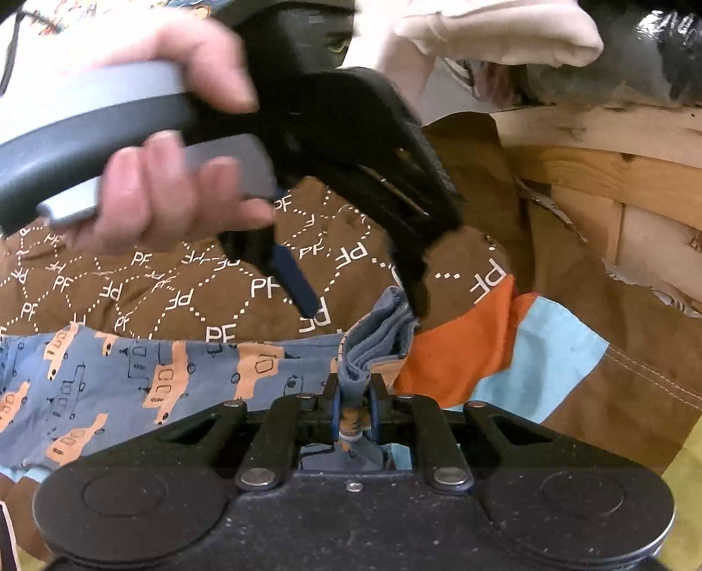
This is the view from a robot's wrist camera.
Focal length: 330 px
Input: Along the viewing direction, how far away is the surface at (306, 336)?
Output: around 0.288 m
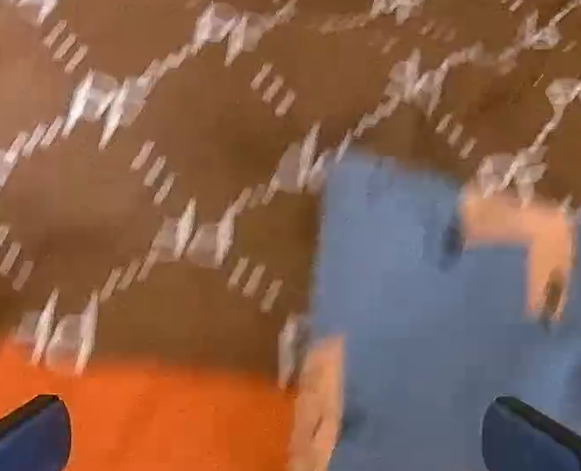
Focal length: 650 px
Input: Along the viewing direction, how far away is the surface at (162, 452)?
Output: around 0.202 m
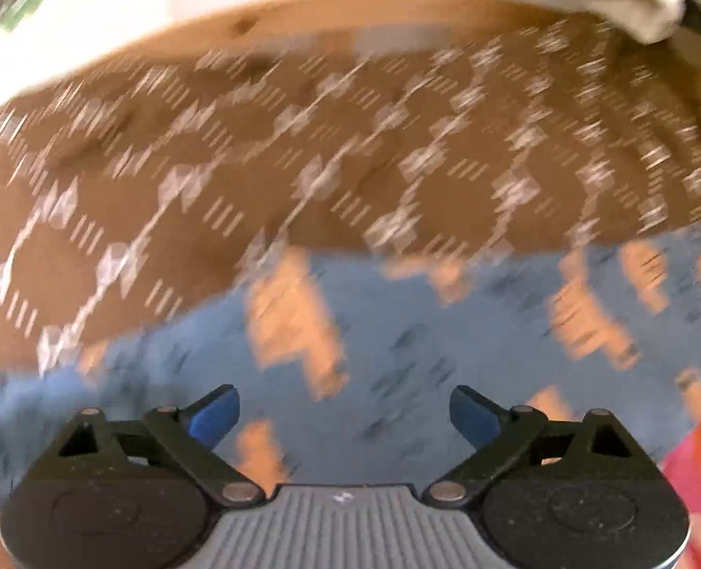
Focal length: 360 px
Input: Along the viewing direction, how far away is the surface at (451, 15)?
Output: around 0.367 m
